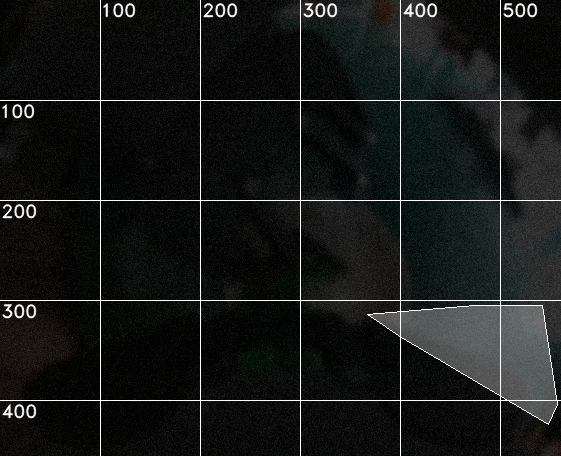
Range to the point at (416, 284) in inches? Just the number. 8.7
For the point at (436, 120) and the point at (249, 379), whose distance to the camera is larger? point at (436, 120)
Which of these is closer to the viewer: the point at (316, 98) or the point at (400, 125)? point at (316, 98)
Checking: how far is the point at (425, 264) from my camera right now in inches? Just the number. 8.9
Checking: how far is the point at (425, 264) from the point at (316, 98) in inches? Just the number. 7.4
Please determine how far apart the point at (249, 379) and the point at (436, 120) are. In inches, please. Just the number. 15.4
